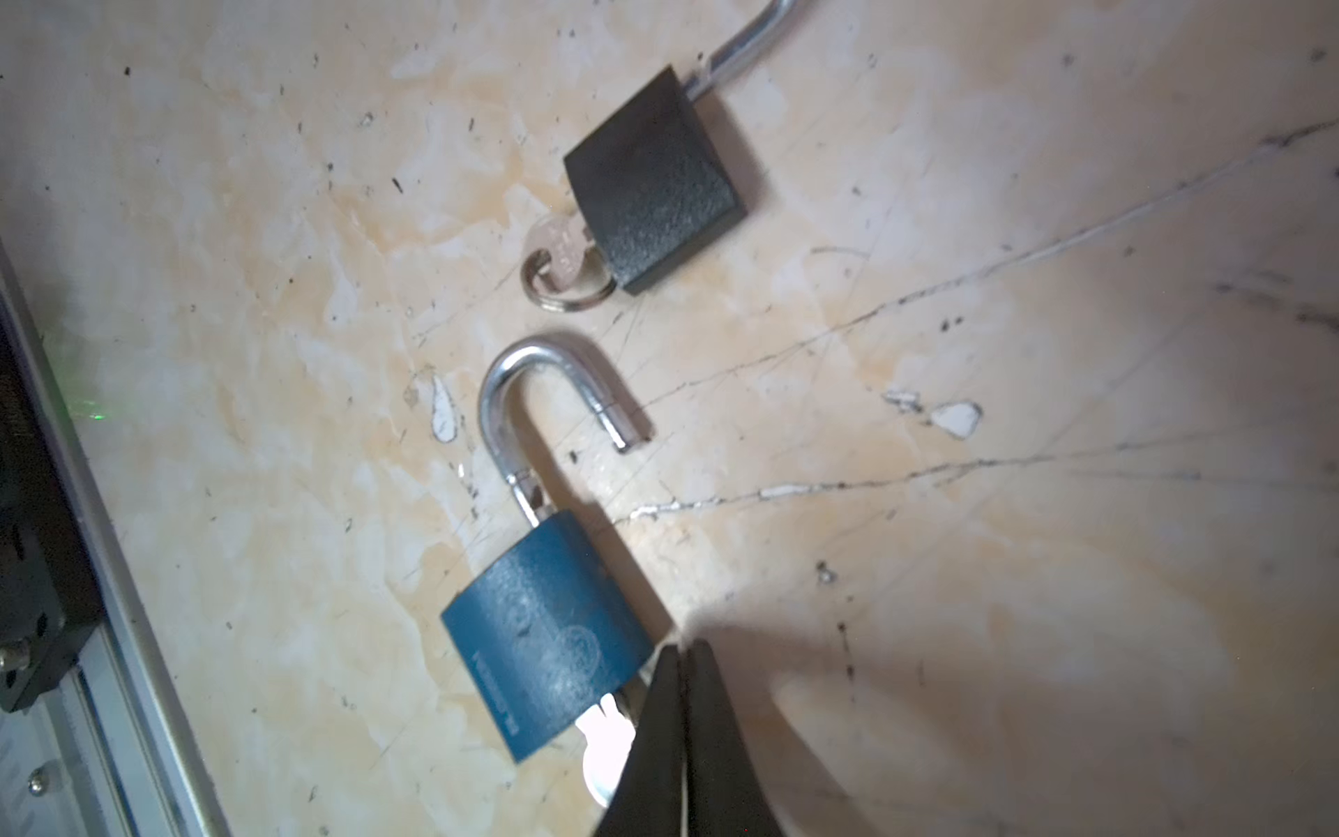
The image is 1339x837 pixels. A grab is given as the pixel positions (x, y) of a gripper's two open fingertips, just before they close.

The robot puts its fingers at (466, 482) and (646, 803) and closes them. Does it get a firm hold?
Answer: Yes

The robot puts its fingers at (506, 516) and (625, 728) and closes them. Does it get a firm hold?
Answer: Yes

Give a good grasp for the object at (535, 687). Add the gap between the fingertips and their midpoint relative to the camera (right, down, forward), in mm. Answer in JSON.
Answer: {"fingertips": [[467, 478], [665, 790]], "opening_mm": 79, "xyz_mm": [-27, 45, 107]}

